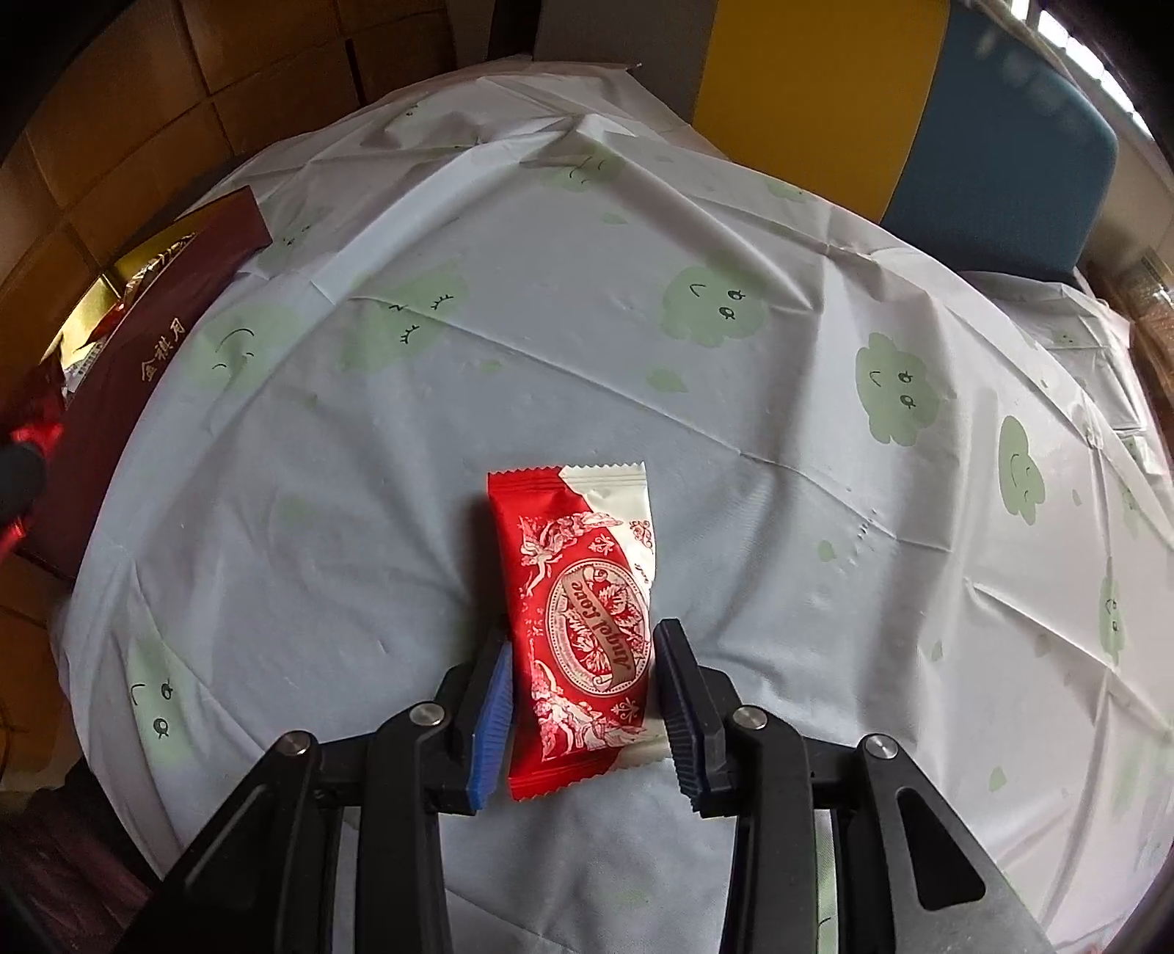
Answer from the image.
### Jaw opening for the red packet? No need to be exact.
0.03 m.

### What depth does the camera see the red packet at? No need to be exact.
0.12 m.

